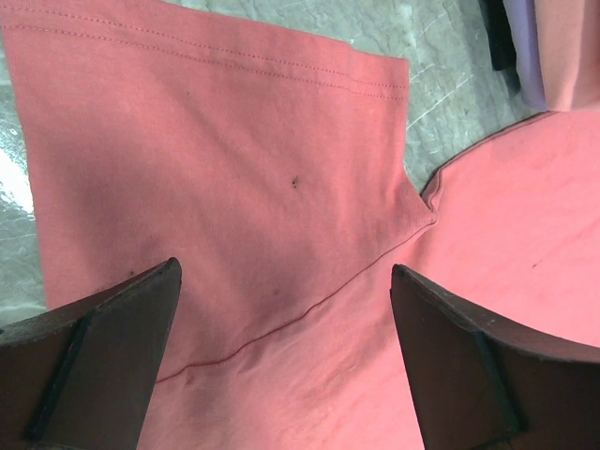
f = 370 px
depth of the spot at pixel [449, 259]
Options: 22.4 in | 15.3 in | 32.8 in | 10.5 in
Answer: 10.5 in
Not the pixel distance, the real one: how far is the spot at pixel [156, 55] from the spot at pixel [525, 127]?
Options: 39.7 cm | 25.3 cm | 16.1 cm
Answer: 25.3 cm
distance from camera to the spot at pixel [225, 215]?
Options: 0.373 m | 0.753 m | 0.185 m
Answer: 0.185 m
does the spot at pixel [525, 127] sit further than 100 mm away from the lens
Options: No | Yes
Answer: Yes
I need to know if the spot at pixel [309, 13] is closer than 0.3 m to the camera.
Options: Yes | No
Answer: Yes
